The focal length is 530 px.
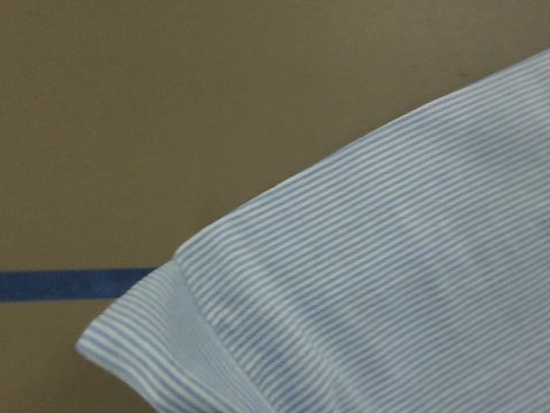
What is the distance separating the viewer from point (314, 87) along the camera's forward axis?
20.5cm

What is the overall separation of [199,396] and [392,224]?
0.094m

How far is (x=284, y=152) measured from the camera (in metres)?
0.198

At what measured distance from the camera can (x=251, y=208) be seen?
0.621 ft

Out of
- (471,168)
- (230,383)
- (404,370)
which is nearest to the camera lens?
(230,383)

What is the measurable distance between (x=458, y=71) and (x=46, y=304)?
7.06 inches

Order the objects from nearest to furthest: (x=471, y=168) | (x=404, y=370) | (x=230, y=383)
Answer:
(x=230, y=383)
(x=404, y=370)
(x=471, y=168)

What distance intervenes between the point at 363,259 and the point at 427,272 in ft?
0.083

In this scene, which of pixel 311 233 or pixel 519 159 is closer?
pixel 311 233

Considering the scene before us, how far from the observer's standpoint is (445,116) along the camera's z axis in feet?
0.696

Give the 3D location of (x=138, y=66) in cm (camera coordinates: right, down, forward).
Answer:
(-4.9, -5.0, 19.2)

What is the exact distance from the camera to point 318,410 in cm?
17.8

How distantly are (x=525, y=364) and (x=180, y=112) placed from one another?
0.160 m

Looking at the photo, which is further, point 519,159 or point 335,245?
point 519,159

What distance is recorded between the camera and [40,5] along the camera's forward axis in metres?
0.188

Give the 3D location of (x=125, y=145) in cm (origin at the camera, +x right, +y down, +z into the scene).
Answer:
(-5.3, -2.1, 18.6)

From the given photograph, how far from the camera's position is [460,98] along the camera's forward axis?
215mm

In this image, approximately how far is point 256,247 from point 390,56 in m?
0.094

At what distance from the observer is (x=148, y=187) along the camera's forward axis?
18.5 cm

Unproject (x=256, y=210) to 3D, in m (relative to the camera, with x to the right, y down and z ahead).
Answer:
(-0.007, 0.001, 0.190)

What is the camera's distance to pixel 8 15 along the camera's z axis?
18.5 centimetres

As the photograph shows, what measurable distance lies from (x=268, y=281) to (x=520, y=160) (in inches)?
4.52
